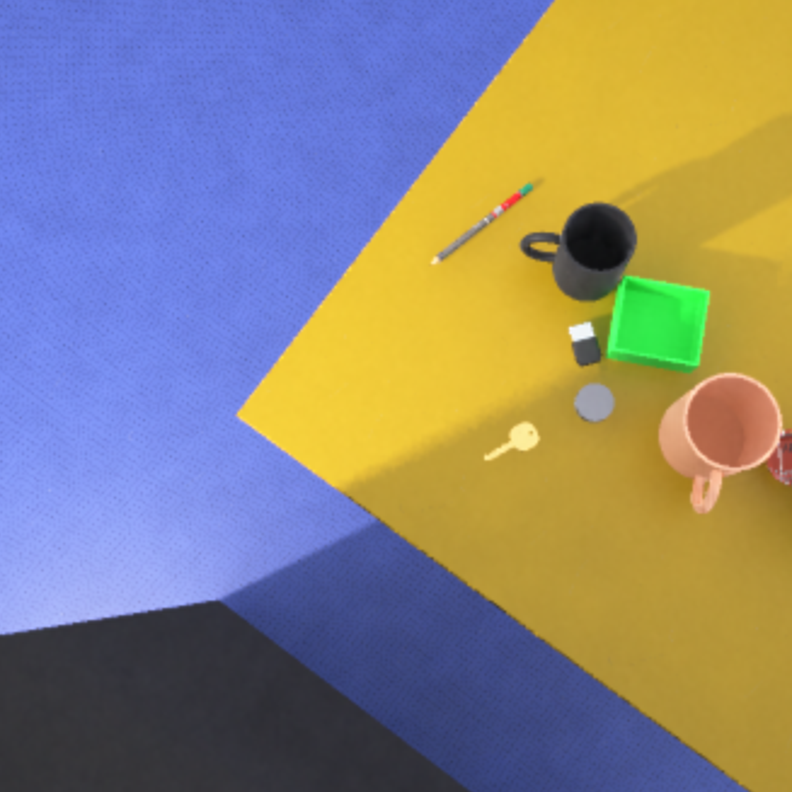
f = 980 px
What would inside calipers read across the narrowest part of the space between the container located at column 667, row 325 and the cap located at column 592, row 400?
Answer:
1.2 inches
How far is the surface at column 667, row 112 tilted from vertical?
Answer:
90°
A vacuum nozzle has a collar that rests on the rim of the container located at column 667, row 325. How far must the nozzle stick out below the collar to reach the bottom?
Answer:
1.4 inches
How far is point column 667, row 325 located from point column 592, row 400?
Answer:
4.4 inches
